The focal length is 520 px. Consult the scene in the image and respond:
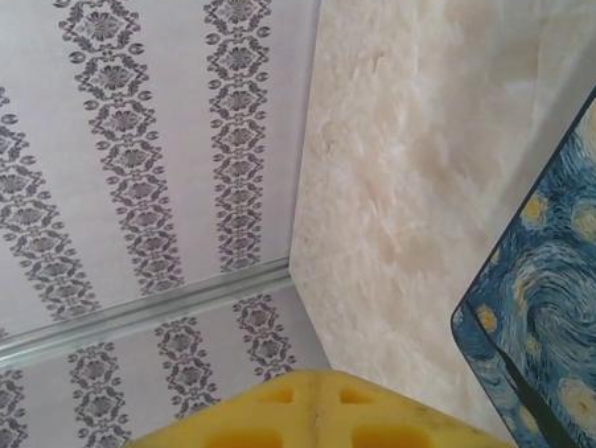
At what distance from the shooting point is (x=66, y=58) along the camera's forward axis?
0.497 m

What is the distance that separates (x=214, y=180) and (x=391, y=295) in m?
0.313

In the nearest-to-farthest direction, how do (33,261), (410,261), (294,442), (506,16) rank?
1. (294,442)
2. (506,16)
3. (410,261)
4. (33,261)

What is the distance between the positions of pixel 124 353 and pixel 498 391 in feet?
2.349

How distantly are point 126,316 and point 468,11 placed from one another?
0.735 m

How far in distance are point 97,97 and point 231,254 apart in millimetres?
387

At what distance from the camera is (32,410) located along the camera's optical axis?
78.5cm

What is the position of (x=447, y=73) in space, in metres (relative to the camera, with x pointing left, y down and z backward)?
(-0.100, -0.101, -0.339)

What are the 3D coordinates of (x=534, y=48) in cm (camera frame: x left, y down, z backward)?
(-12.5, -9.3, -26.5)

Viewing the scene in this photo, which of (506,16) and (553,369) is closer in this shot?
(553,369)

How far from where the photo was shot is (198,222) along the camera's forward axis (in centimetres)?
77.3

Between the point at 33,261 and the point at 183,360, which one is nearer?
the point at 33,261

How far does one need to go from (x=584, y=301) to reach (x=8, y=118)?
1.775 feet

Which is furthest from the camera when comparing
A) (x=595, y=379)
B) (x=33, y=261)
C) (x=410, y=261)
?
(x=33, y=261)

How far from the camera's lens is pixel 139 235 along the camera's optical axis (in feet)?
2.453

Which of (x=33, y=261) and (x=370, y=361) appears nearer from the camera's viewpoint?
(x=370, y=361)

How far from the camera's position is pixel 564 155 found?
171 mm

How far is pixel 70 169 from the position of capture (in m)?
0.609

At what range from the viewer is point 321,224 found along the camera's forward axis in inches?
26.25

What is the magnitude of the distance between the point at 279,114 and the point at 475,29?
0.379m

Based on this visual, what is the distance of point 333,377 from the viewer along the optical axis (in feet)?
0.288

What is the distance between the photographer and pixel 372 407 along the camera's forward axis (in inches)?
3.02

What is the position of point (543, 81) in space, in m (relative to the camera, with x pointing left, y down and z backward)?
(-0.130, -0.075, -0.265)
